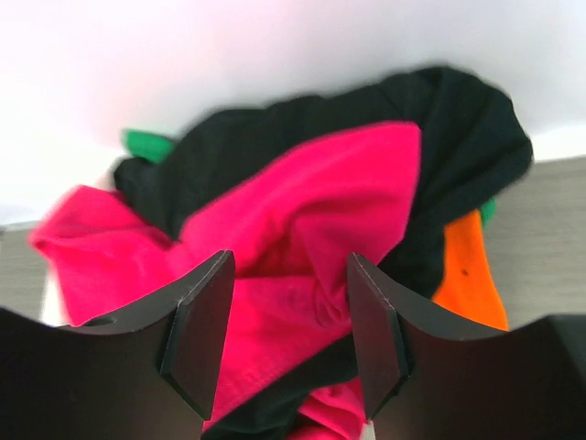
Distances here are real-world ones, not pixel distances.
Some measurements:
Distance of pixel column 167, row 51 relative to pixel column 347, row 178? about 13.2 cm
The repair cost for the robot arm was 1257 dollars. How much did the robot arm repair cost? 1257 dollars
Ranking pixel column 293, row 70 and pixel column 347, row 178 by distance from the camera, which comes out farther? pixel column 293, row 70
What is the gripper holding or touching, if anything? The gripper's fingers are at the crumpled pinkish-red fabric, but it isn't clear whether they are gripping it.
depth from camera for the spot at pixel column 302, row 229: about 15.4 cm
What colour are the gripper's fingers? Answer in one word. Black
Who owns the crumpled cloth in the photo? Can't tell from the photo.
